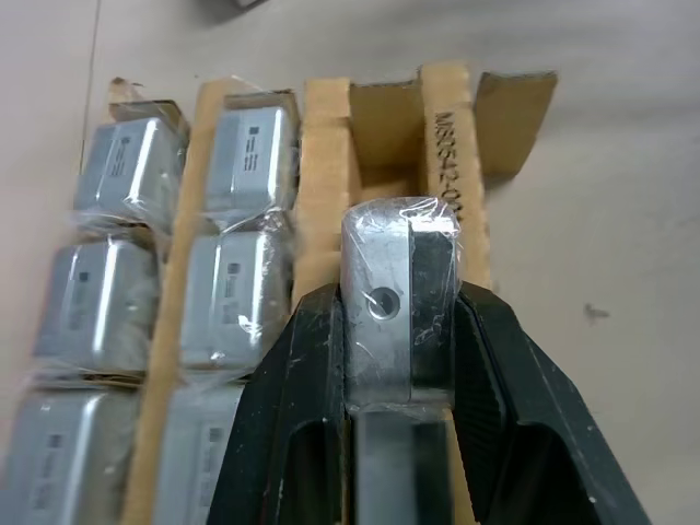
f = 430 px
Compute the depth of point (522, 188) in camera coordinates. (Unit: mm) 171 mm
Point (149, 235) is how far from the camera (mm)? 135 mm
Would you say point (464, 144) or point (32, 369) is farther from the camera? point (464, 144)
From the viewpoint of this shot, is point (83, 101) under 380 mm away? Answer yes or no. yes
How far does point (529, 356) lie from the point of view of this shot (mm)? 67 mm
Less than 100 mm from the camera: is that where point (329, 442) is? Answer yes or no. yes
